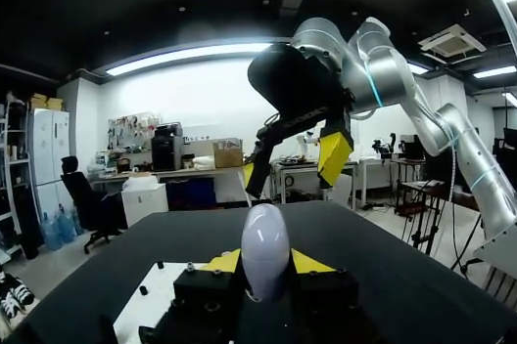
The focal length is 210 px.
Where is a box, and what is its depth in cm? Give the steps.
Position in the image: (227, 150)
Endpoints: (213, 154), (242, 151)
Size in the image = √((242 − 213)² + (154 − 151)²) = 29 px
True size ≈ 34.0 cm
Distance = focal length × true size / size in the image = 210 × 34.0 / 29 = 246.2 cm
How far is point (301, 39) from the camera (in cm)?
27.4
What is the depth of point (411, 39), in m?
2.57
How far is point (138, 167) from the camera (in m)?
2.83
